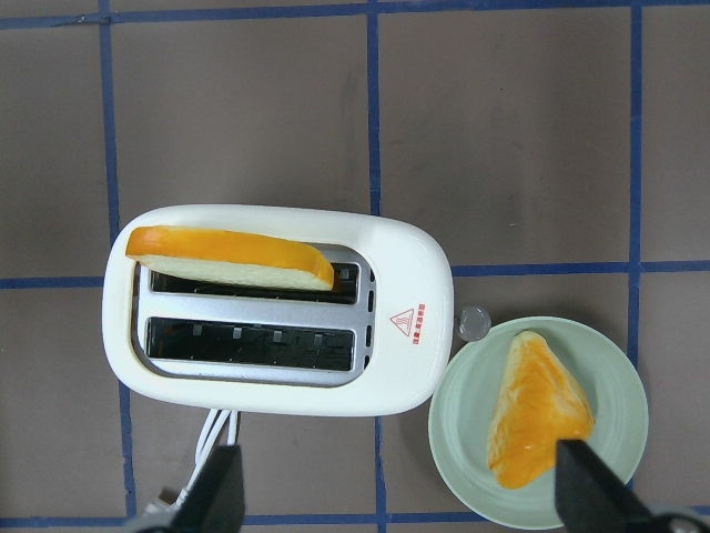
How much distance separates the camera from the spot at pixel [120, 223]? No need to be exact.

Depth: 48 cm.

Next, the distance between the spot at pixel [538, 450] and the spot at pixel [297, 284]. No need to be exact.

28 cm

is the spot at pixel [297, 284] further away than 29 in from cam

no

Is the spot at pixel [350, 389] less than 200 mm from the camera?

no

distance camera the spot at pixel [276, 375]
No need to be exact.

Roughly 33 cm from the viewpoint.

